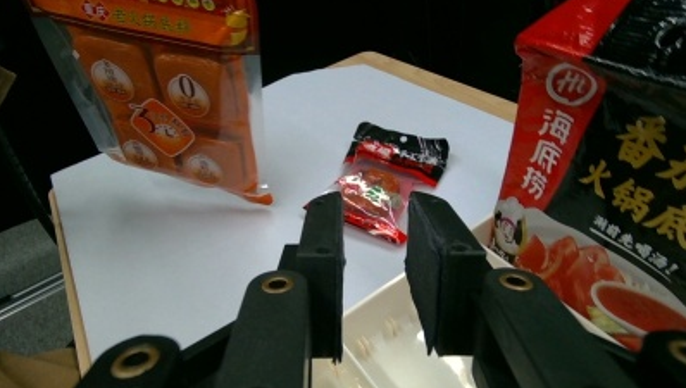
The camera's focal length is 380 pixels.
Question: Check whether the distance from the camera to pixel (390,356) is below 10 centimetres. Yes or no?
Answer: no

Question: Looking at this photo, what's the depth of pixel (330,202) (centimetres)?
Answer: ~9.9 centimetres

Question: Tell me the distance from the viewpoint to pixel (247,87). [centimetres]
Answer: ~30.7 centimetres

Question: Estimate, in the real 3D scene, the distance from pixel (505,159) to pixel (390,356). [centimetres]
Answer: ~26.7 centimetres

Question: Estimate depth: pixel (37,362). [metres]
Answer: ~0.341 metres

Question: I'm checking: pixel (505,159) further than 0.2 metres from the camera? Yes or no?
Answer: yes

